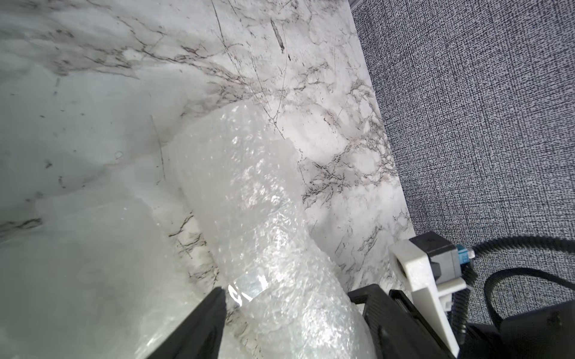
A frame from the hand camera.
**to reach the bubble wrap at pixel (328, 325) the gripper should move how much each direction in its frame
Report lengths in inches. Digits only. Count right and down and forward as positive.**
(1.0, 2.7, 1.1)

